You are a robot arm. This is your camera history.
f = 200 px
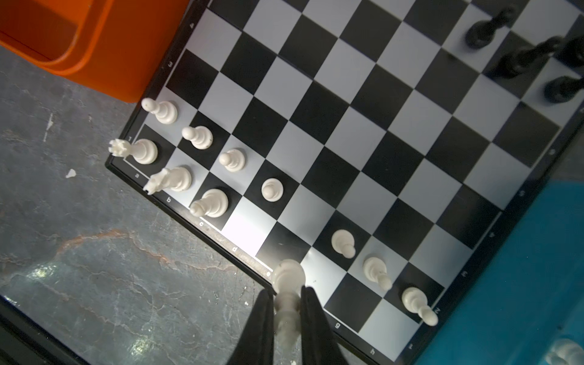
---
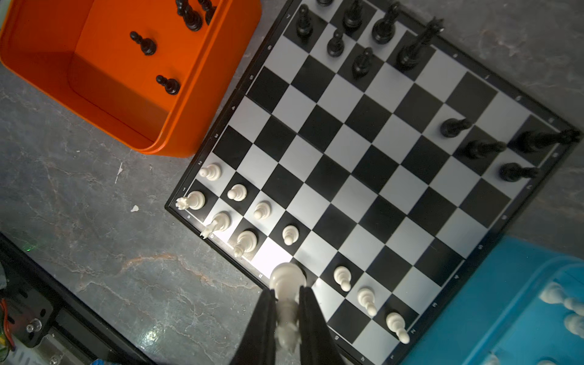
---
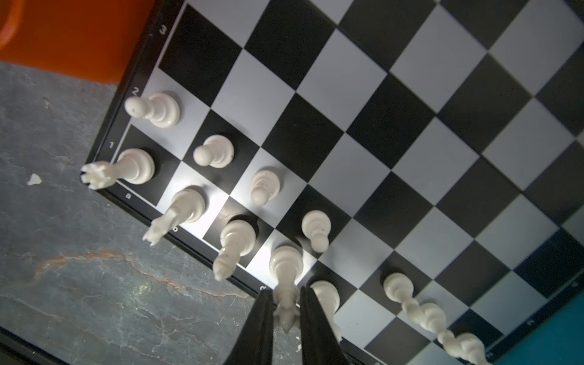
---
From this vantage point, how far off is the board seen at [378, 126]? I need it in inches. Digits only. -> 4.1
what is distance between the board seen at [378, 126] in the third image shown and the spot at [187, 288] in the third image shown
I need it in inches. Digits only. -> 6.5
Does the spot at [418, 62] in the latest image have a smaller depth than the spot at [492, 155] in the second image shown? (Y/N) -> Y
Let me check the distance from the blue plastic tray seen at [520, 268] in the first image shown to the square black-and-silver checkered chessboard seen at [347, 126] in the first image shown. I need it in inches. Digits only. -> 5.4
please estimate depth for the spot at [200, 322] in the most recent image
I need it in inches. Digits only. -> 6.3
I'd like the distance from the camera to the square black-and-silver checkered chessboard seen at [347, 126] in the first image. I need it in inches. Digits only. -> 5.8
